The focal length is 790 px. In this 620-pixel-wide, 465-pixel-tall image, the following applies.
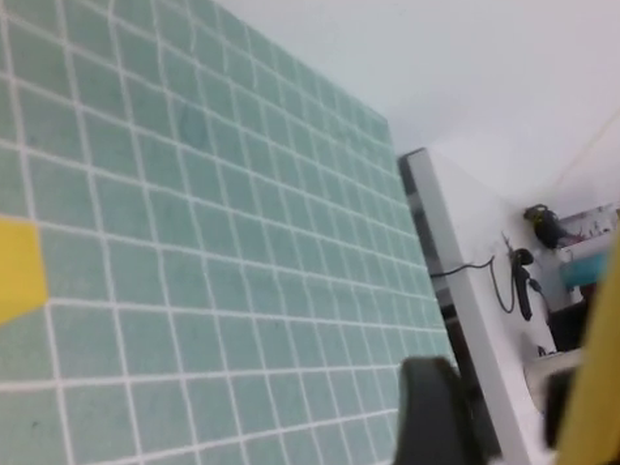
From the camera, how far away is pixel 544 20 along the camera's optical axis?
2.794ft

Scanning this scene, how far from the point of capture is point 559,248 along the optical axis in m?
1.848

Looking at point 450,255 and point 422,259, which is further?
point 450,255

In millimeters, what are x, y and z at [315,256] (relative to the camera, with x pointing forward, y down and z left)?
(673, 21, -4)

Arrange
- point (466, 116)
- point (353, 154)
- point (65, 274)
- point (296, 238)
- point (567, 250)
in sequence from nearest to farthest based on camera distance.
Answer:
point (65, 274)
point (296, 238)
point (353, 154)
point (466, 116)
point (567, 250)

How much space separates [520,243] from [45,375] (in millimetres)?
1274

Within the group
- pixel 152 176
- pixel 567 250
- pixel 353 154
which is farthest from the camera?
pixel 567 250

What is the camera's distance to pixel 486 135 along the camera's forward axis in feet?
3.751

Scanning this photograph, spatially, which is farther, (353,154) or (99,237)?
(353,154)

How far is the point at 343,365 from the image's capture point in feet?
2.120

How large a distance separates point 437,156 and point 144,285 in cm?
79.2

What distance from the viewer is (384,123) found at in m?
1.000

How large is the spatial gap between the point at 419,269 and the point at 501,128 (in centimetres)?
32.7

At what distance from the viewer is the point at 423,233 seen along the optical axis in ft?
3.747

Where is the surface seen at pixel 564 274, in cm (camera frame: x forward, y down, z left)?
(186.2, 9.9, -59.5)

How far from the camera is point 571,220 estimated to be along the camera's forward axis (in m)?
1.750

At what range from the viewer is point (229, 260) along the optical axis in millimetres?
543

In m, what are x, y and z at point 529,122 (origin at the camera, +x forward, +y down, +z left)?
(1.134, -0.158, -0.314)

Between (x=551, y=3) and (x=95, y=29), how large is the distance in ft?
1.680

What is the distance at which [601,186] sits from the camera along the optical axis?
60.48 inches

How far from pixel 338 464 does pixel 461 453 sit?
20.27 inches

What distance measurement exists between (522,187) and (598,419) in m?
1.312

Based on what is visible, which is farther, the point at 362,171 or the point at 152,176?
the point at 362,171
